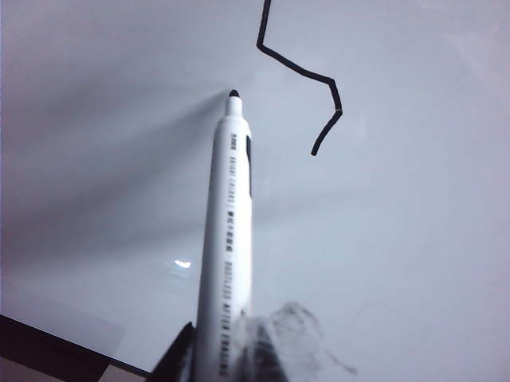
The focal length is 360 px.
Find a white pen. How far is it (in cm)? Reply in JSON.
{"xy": [225, 278], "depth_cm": 9.9}
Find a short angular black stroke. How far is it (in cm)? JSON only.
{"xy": [263, 48], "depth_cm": 15.4}
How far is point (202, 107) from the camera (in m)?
0.181
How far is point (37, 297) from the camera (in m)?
0.355
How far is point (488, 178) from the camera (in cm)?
16.7
